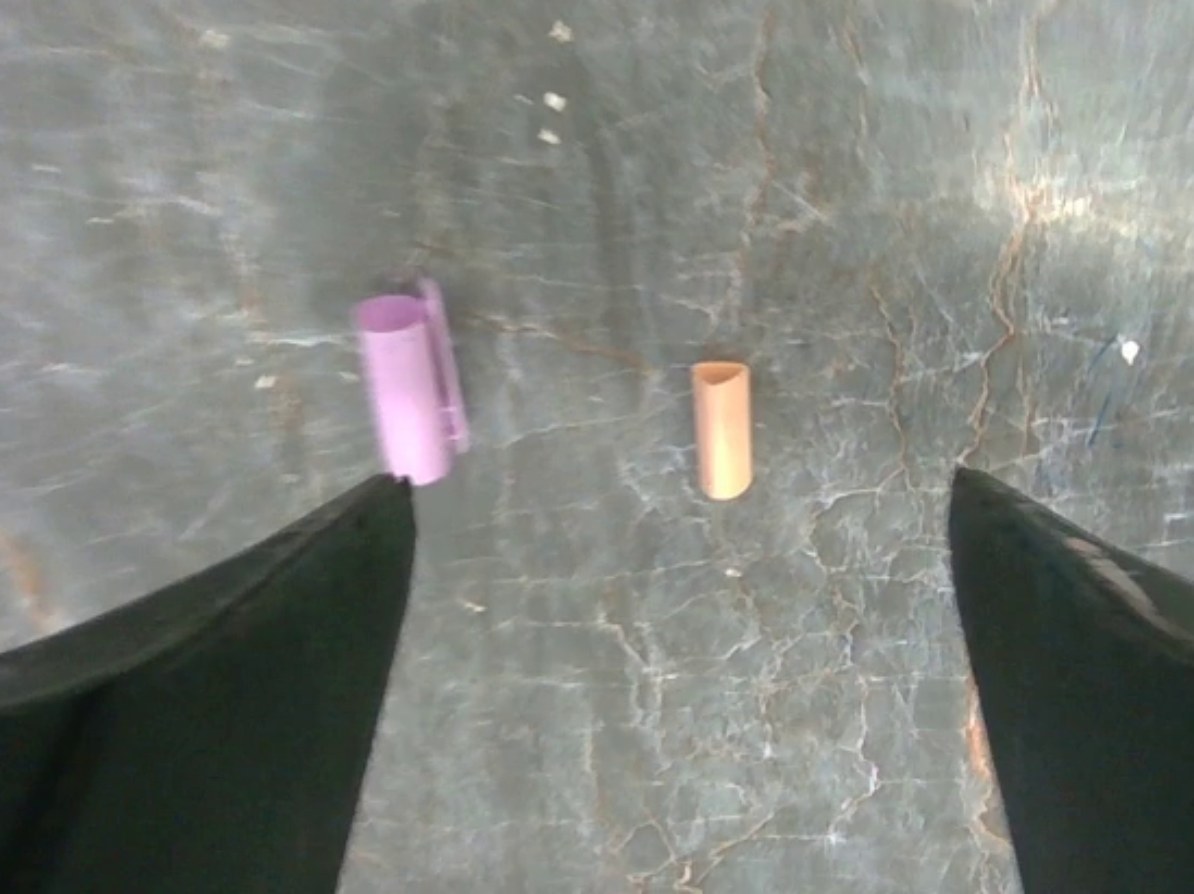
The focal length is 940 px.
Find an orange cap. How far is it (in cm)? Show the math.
Pixel: (718, 377)
Endpoints: (720, 361), (724, 498)
Span in the image = sqrt((724 - 720)^2 + (498 - 361)^2) = 137 px
Real span: about 3.1 cm
Depth = focal length * real span / span in the image = 940 * 3.1 / 137 = 21.3 cm
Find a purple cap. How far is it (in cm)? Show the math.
Pixel: (409, 370)
Endpoints: (394, 295), (432, 481)
Span in the image = sqrt((432 - 394)^2 + (481 - 295)^2) = 190 px
Real span: about 4.2 cm
Depth = focal length * real span / span in the image = 940 * 4.2 / 190 = 20.8 cm
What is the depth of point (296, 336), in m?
0.22
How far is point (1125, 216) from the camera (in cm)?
18.9
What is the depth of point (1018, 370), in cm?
20.6
